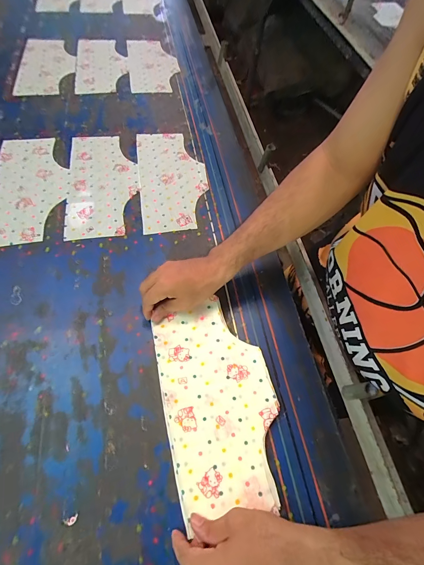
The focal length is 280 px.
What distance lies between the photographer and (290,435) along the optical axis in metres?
0.41

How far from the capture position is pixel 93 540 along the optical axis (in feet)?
1.11

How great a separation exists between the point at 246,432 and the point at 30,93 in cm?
101.1

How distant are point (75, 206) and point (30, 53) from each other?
769 mm

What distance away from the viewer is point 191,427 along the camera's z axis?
0.39 m

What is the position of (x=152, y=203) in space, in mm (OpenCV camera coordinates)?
(-128, -171, 598)

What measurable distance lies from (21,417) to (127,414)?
0.15 meters

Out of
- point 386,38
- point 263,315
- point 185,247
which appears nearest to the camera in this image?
point 263,315

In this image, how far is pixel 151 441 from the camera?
1.278ft

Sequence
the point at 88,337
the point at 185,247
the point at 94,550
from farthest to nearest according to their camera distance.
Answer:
the point at 185,247, the point at 88,337, the point at 94,550

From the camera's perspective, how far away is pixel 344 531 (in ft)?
0.93

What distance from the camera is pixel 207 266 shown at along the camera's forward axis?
1.415 ft

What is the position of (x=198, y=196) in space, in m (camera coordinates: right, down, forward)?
(-0.031, -0.190, 0.615)

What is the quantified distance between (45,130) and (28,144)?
0.07 m

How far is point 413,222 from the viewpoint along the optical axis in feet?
0.78

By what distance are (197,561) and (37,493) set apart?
0.22m

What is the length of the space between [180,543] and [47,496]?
179 millimetres

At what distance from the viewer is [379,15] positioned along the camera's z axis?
44.88 inches

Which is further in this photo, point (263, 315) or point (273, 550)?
point (263, 315)

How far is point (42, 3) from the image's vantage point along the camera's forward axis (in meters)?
1.12

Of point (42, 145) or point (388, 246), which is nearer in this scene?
point (388, 246)

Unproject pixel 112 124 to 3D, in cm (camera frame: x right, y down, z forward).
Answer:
(-25.9, -41.1, 72.6)
